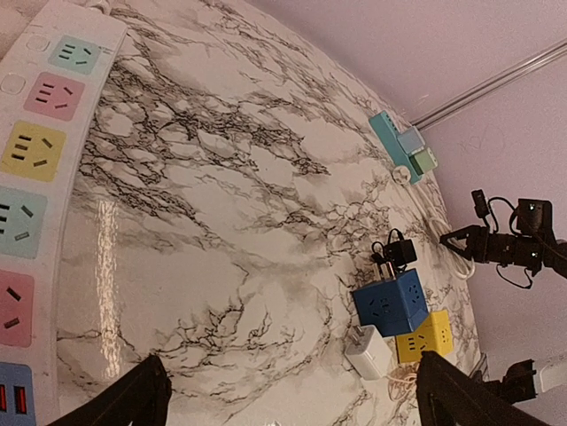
> If some code reports x(the power strip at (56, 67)) < x(the blue cube socket at (392, 305)) for this photo, which way across the image, left or right, does its x-axis run?
Right
> If the power strip tows the blue cube socket at (392, 305) behind it, which way is the pair heading in the image, left or right?
Left
> With view-space z negative in front of the camera, would the power strip or the yellow cube socket at (434, 336) have a z of smaller magnitude? Answer the yellow cube socket at (434, 336) or the power strip.
The power strip
> With the gripper at the image centre, which of its sides is less likely to bump the yellow cube socket at (434, 336), right or left?
Left
> Does the power strip miss out on being the more distant of it and the blue cube socket at (392, 305) from the lens?
Yes
> Turned upside down, would this picture show the yellow cube socket at (434, 336) on the gripper's left?
Yes
